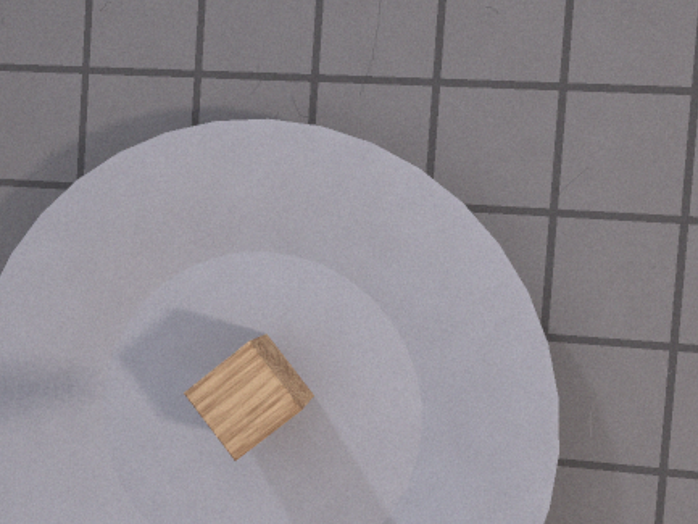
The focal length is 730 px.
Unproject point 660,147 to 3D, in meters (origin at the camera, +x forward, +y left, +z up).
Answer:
(0.252, -0.106, 0.039)

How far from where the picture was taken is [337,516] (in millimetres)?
259

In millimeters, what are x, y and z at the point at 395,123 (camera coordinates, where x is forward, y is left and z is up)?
(262, -16, 49)

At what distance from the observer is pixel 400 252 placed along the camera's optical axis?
0.250 metres

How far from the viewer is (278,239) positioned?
260 millimetres

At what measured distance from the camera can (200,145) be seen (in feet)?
0.823

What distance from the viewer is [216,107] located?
0.269 metres

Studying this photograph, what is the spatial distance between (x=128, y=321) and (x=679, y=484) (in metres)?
0.203

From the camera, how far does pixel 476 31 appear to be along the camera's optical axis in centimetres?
25.9

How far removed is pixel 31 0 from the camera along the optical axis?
27.6cm

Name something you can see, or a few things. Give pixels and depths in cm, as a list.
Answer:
- cube [249, 395]: 23.4 cm
- plate [334, 482]: 25.9 cm

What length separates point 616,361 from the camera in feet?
0.830
